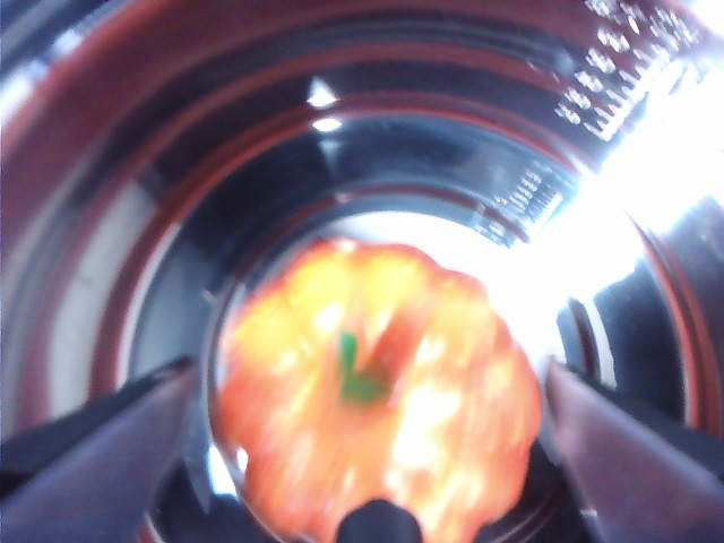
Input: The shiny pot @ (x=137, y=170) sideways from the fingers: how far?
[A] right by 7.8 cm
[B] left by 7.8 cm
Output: [B]
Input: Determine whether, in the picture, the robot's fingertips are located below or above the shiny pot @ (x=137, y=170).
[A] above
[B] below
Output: [B]
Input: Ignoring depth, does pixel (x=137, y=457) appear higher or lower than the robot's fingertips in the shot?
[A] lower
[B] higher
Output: [A]
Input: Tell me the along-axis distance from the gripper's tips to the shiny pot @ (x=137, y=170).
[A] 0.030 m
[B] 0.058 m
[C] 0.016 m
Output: [B]
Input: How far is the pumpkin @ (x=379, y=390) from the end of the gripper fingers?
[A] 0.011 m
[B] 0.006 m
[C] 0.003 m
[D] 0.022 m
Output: [D]
